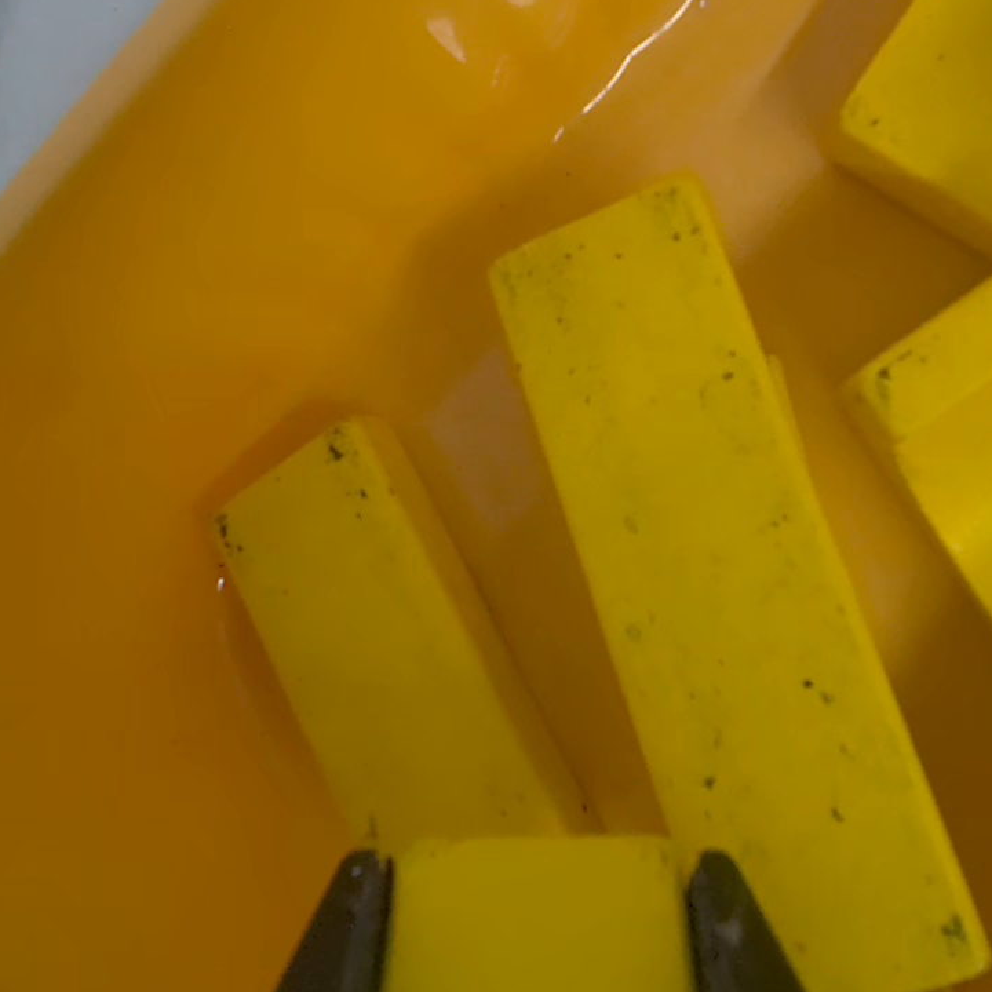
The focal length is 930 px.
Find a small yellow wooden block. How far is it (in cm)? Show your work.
Position in the image: (382, 638)
Edge pixels: (295, 713), (487, 614)
Apparent size = sqrt((487 - 295)^2 + (713 - 614)^2) = 216 px
Real size ≈ 3.1 cm
Depth = focal length * real size / apparent size = 930 * 3.1 / 216 = 13.3 cm
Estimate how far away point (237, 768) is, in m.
0.14
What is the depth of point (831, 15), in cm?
13.9
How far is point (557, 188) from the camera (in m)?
0.15
